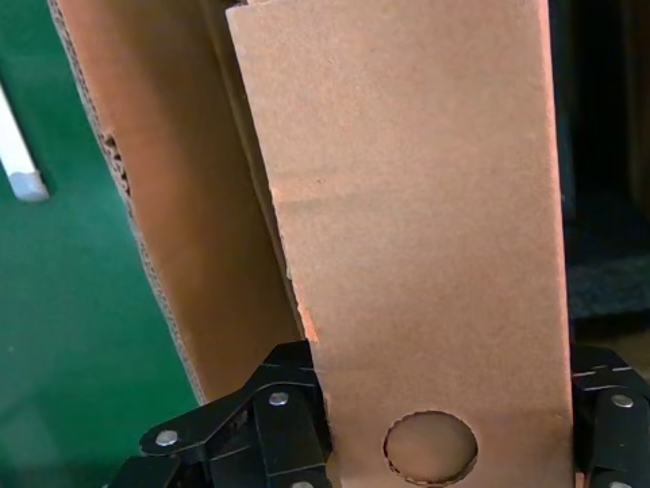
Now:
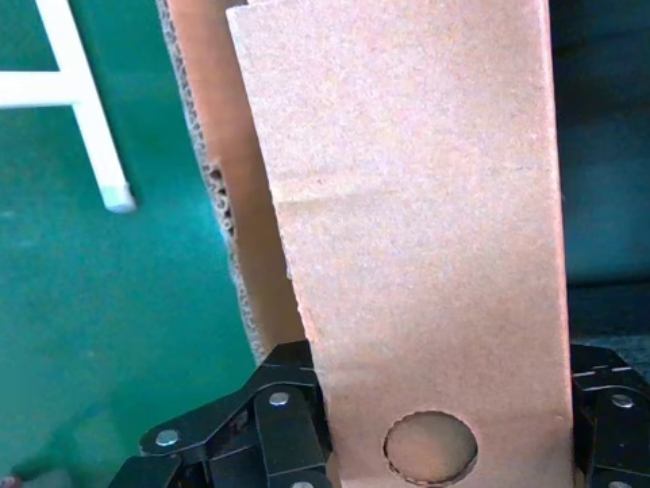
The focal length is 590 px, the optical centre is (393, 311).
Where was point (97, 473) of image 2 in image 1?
[27, 474]
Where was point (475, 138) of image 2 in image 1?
moved
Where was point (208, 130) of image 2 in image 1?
[96, 101]
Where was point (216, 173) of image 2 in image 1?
[107, 140]
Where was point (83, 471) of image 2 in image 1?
[10, 473]
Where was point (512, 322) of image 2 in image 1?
moved
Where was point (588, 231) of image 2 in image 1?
hidden
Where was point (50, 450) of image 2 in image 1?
out of view
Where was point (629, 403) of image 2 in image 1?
on the gripper
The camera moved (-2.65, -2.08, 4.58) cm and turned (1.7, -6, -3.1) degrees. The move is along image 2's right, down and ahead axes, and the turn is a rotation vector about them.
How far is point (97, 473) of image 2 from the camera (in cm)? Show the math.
Same point in image 1: (27, 474)
Lens distortion: small
Corrected for the turn = (27, 474) rotated by (-1.7, 6, 3.1) degrees = (97, 466)
Disparity in y = 466 − 473 = -7 px, too small to triangulate
Depth ≈ 181.1 cm
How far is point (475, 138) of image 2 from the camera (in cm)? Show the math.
Same point in image 1: it moved, so can't triangulate
Depth ≈ 10.7 cm
